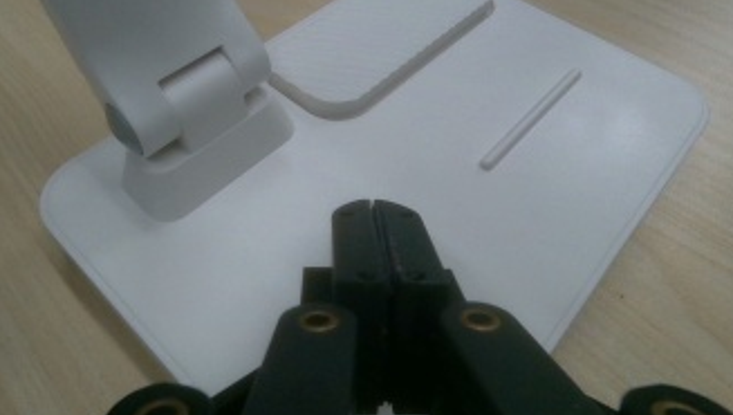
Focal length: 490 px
Q1. Say the depth of the spot at pixel (554, 286).
A1. The distance from the camera to the spot at pixel (554, 286) is 11.7 centimetres.

Q2. Looking at this photo, what's the depth of the spot at pixel (305, 133)?
A2. The z-distance from the camera to the spot at pixel (305, 133) is 13.6 centimetres.

Q3. Work out how far the spot at pixel (294, 137) is from the camera's viewpoint.
A3. From the lens, the spot at pixel (294, 137) is about 13.5 centimetres away.

